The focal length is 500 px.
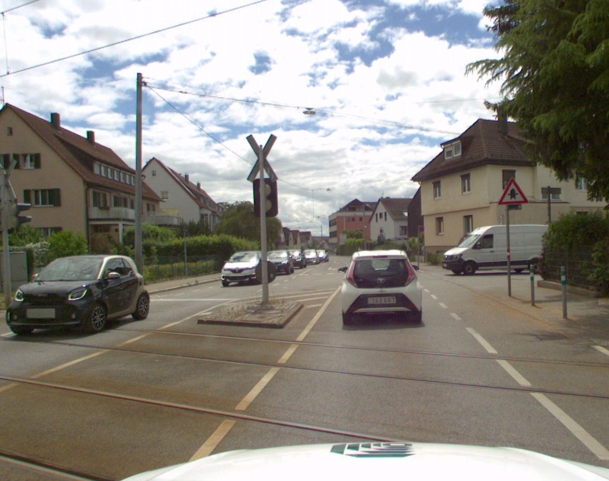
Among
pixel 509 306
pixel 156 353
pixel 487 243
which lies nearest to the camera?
pixel 156 353

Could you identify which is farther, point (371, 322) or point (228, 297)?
point (228, 297)

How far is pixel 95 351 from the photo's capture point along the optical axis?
8525 mm

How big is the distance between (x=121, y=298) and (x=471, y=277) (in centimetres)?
1645

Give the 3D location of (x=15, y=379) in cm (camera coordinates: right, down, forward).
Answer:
(-354, 173, 672)

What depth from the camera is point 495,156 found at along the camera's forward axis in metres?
32.0

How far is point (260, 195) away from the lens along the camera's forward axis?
13202 mm

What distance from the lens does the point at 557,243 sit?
44.6 feet

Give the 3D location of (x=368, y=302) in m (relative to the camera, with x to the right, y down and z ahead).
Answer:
(1.26, 1.16, 9.28)

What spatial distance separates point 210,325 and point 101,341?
2.06m

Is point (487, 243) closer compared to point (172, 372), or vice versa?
point (172, 372)

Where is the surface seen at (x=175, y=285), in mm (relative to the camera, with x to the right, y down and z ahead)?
(-5950, 2155, 24718)

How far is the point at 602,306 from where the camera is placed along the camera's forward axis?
996 cm

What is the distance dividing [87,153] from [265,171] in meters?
36.4

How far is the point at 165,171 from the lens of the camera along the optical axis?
6696 centimetres

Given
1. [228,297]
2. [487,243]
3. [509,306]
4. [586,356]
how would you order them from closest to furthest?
[586,356]
[509,306]
[228,297]
[487,243]

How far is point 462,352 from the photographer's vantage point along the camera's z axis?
7126mm

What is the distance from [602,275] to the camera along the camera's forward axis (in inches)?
433

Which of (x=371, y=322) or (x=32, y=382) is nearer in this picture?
(x=32, y=382)

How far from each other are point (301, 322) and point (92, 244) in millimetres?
34668

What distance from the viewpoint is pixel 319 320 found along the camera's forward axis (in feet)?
34.9

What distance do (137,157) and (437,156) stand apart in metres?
23.9

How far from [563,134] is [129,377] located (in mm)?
12094
